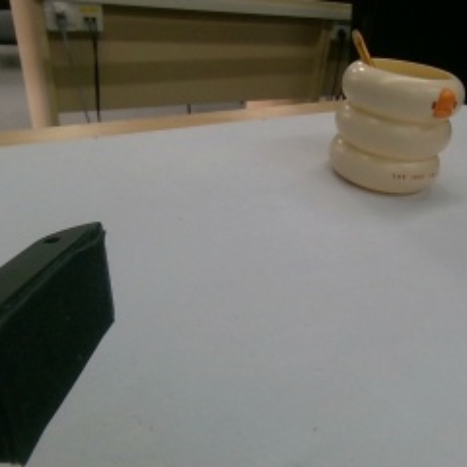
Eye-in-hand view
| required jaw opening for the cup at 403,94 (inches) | 4 |
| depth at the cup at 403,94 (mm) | 326 |
